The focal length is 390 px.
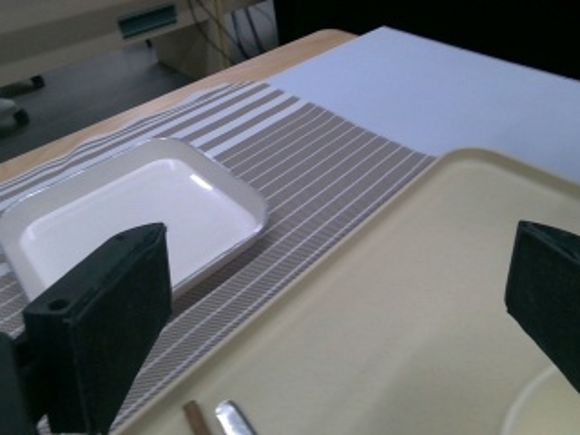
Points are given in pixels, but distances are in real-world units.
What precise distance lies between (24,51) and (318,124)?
46.02 inches

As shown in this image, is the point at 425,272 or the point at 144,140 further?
the point at 144,140

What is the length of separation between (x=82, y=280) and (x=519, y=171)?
0.321m

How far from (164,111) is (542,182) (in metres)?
0.382

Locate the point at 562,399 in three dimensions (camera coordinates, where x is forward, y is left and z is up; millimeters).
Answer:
(188, -133, -89)

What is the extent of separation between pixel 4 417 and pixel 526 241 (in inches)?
3.72

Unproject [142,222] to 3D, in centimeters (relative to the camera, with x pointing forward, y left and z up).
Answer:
(29.1, 10.9, -0.3)

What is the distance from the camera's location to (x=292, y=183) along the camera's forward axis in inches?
12.43

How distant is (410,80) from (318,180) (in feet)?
0.670

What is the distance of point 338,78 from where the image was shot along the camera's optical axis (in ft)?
1.453

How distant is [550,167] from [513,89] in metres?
0.138

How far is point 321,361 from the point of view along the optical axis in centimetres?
20.7

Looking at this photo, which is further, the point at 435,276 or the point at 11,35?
the point at 11,35

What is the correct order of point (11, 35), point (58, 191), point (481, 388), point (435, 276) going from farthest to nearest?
point (11, 35)
point (58, 191)
point (435, 276)
point (481, 388)

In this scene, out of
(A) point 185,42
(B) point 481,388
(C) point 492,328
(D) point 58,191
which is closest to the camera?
(B) point 481,388

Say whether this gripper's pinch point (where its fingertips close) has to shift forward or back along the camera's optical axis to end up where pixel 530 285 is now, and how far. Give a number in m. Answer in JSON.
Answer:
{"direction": "back", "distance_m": 0.030}

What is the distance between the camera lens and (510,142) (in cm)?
34.4

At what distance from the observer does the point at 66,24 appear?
1.174m

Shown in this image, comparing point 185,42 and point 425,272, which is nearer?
point 425,272

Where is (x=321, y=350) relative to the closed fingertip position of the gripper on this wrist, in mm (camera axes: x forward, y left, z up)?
(98, -6, -64)

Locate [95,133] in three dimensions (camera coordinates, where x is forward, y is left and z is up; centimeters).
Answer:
(42.1, 20.8, 9.0)

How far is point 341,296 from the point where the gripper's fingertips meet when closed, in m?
0.129

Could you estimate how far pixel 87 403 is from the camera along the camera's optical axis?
6.3cm

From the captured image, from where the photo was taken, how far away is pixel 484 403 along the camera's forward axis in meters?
0.189

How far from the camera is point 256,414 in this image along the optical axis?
0.621 ft

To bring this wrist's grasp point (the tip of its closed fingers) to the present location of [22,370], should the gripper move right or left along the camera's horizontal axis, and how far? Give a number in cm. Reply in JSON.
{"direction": "left", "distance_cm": 5.0}

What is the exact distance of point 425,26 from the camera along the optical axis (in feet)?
3.719
